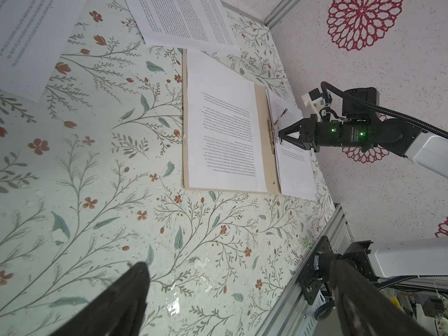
How far from the tips of my gripper is the sheet at x=226, y=161?

approximately 12.6 inches

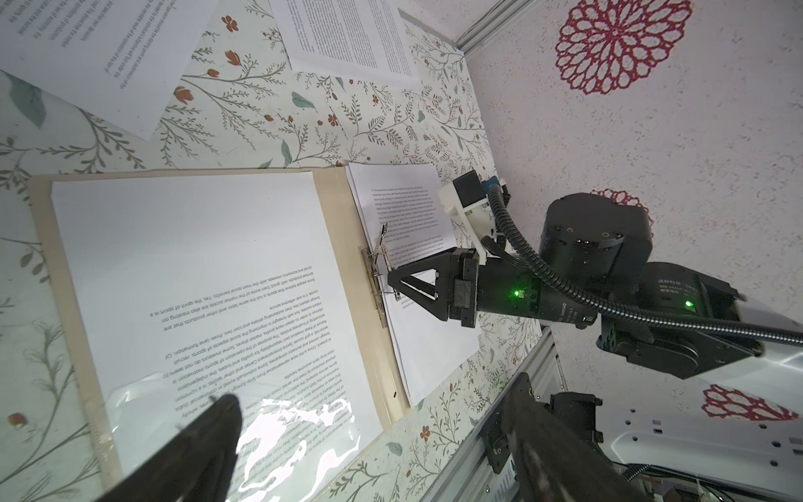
How far from the tips of my gripper is the tan folder at x=341, y=215?

approximately 11.0 inches

